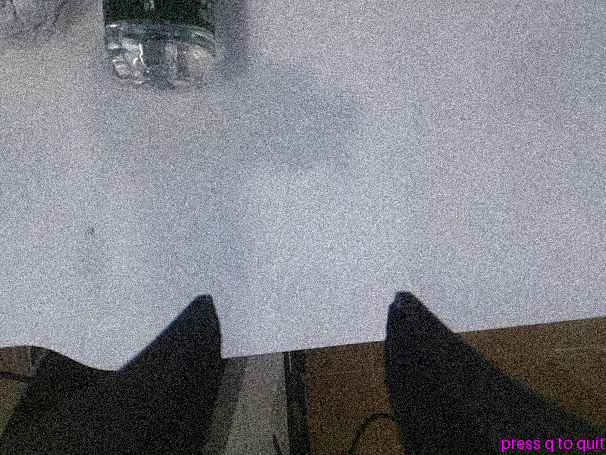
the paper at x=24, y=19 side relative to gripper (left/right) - Left
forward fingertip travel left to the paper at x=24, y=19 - 7 inches
